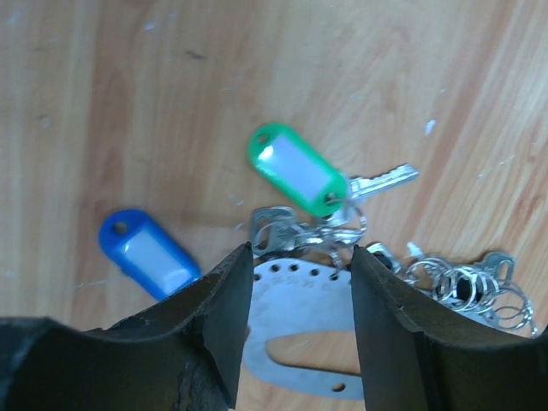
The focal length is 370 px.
After going 2 cm forward, am I still short of the green-tagged key? Return a boolean.
Answer: True
